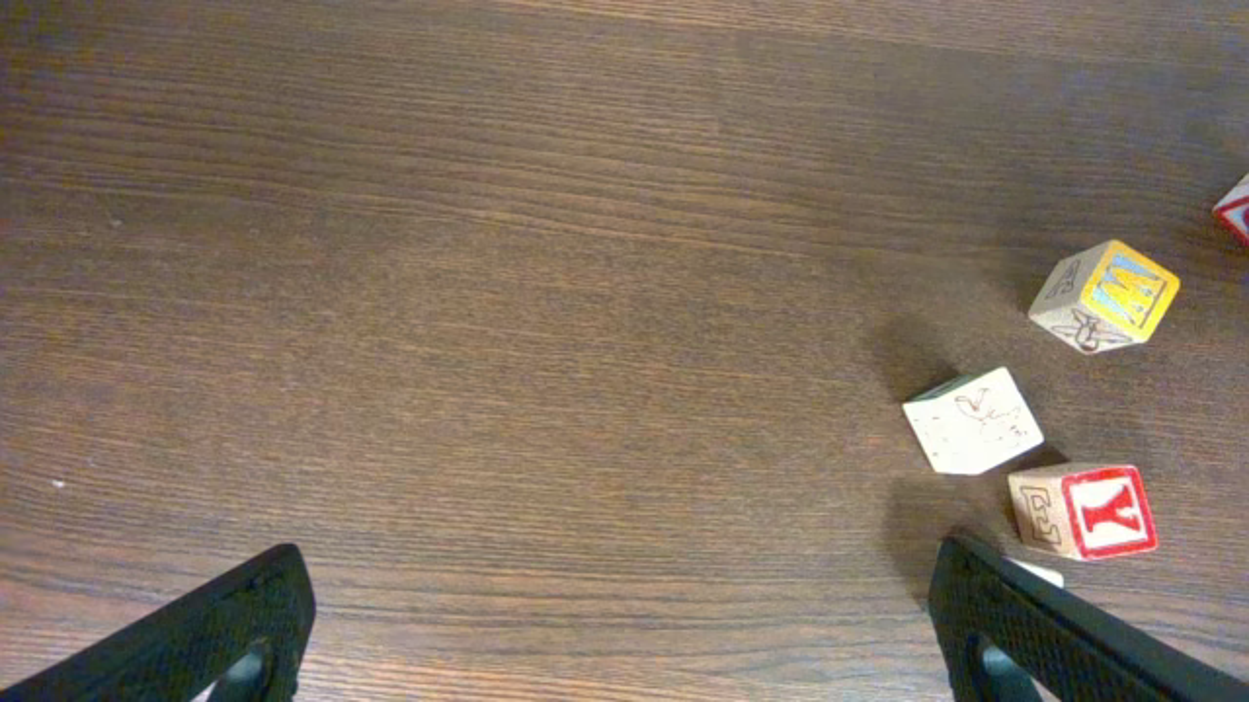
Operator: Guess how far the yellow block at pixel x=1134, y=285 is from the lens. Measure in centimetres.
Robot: ~23.9 centimetres
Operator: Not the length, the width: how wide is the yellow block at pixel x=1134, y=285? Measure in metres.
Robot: ~0.030 metres
